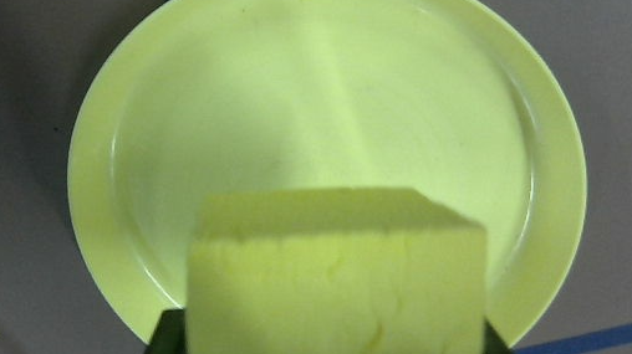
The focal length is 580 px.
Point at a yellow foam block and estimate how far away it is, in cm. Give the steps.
Location: (335, 299)
Endpoints: (187, 304), (483, 304)
Span in the image = 483 - 187 = 296 px
Real span: about 6.3 cm
Depth = focal length * real span / span in the image = 580 * 6.3 / 296 = 12.3 cm
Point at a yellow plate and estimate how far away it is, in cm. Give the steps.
Location: (301, 72)
Endpoints: (71, 147), (582, 152)
Span in the image = sqrt((582 - 71)^2 + (152 - 147)^2) = 511 px
Real span: about 19.4 cm
Depth = focal length * real span / span in the image = 580 * 19.4 / 511 = 22.0 cm
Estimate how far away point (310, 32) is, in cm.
21.0
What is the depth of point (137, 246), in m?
0.242
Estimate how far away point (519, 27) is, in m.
0.208
